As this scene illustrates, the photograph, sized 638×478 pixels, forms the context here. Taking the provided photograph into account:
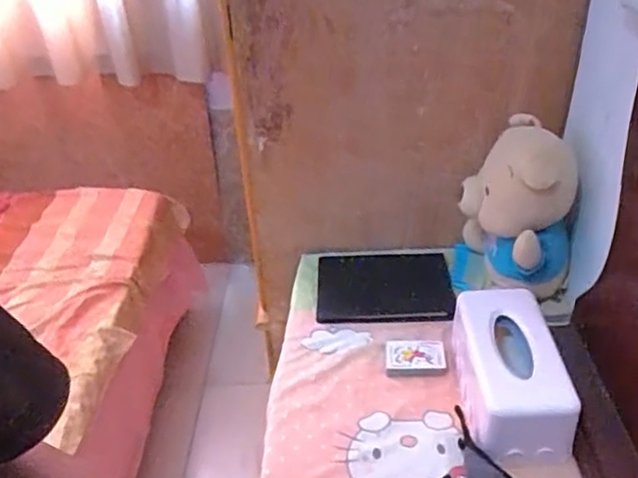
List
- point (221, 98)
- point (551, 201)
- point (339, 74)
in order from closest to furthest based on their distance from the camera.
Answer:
point (551, 201) < point (339, 74) < point (221, 98)

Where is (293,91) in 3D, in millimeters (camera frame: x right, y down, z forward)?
(-43, -249, 1039)

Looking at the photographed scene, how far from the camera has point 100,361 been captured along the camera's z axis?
1354mm

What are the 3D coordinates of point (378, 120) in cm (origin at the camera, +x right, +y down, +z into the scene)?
(10.0, -20.0, 103.2)

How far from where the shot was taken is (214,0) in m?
1.712

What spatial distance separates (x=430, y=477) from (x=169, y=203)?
129.5cm

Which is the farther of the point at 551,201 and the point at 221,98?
the point at 221,98

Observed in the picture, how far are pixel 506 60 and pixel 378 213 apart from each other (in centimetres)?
34.8

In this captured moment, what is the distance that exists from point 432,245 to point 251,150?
38.1 centimetres

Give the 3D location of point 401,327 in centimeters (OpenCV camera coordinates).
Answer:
(13.7, 14.8, 101.3)

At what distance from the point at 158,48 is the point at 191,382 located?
1.006m

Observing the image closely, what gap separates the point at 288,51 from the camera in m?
0.986

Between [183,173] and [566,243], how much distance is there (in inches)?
53.43

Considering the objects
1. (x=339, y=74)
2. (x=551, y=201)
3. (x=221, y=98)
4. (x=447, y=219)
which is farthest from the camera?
(x=221, y=98)

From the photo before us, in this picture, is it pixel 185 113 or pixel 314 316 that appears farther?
pixel 185 113

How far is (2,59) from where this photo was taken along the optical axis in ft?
5.973

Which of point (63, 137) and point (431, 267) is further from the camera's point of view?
point (63, 137)

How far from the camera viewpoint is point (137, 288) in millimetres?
1518

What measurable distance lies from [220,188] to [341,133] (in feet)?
3.620

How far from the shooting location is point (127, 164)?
6.666ft

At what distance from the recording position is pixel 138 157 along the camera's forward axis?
202.6 cm

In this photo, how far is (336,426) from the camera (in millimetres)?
852

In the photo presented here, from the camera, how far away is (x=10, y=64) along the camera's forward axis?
1.836 metres
